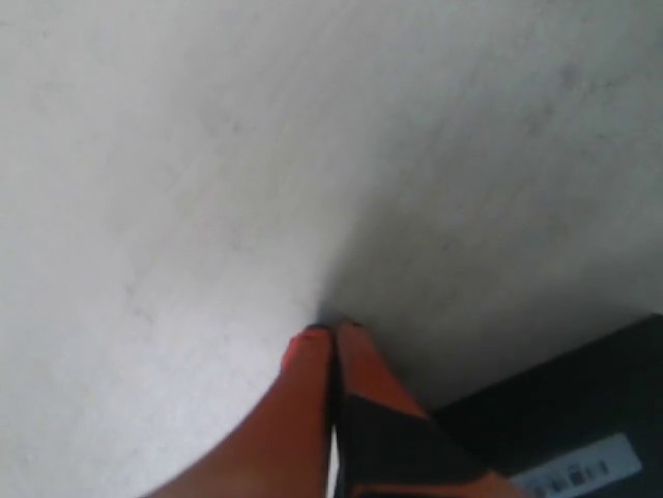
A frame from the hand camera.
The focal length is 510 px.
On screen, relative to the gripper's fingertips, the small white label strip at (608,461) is lower.
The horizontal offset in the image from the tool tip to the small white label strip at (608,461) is 4.9 cm to the right.
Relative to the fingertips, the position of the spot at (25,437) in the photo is lower.
